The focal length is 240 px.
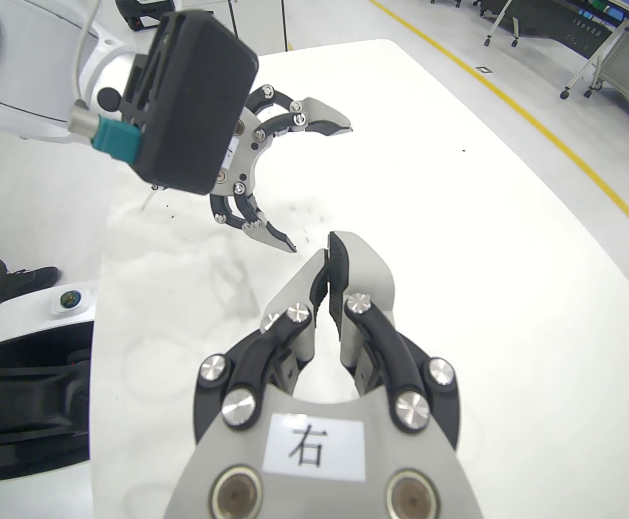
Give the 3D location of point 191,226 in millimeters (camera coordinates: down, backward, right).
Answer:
(-24, -289, -156)

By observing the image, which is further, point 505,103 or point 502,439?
point 505,103

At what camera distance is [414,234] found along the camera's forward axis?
272 millimetres

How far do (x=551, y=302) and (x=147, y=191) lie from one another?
50.6 centimetres

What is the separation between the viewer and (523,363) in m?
0.199

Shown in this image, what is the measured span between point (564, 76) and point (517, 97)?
0.905 meters

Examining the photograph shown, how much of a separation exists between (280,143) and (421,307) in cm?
30.1

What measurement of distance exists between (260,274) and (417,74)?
0.493 metres

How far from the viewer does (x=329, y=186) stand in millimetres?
314

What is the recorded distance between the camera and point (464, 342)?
21.1 centimetres

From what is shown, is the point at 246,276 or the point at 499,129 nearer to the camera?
the point at 246,276

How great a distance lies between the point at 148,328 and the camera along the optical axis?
227mm

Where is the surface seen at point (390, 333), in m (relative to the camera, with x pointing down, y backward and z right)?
(0.027, -0.073, 0.023)

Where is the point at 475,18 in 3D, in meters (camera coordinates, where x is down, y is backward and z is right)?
(-3.078, -2.959, 2.143)

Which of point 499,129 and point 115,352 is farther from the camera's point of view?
point 499,129

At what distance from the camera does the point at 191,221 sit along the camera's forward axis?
0.292 m

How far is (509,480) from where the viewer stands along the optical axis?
6.21 inches

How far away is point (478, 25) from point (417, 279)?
4324mm

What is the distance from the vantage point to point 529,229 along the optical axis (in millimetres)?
269

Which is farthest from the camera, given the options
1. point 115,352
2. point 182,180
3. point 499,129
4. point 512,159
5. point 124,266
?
point 499,129

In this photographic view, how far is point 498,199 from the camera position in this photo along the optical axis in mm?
293

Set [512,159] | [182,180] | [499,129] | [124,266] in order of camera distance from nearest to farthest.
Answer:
1. [182,180]
2. [124,266]
3. [512,159]
4. [499,129]

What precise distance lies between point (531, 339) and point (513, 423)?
7.7 cm
